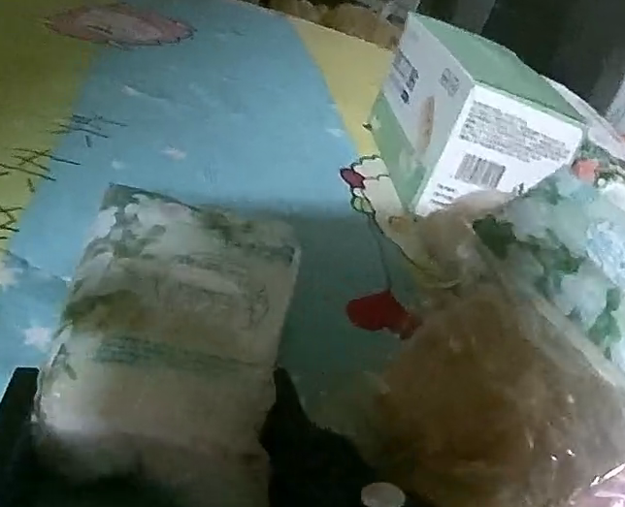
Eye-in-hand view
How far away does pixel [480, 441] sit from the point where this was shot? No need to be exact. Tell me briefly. From the lens, pixel [480, 441] is about 12 centimetres away.
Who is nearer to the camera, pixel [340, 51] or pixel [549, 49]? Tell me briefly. Comparing how far pixel [340, 51] and pixel [549, 49] are from the camera, the nearer is pixel [340, 51].
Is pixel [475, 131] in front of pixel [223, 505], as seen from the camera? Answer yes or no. No
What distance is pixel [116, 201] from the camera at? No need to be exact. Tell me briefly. Pixel [116, 201] appears at a camera distance of 14 centimetres.
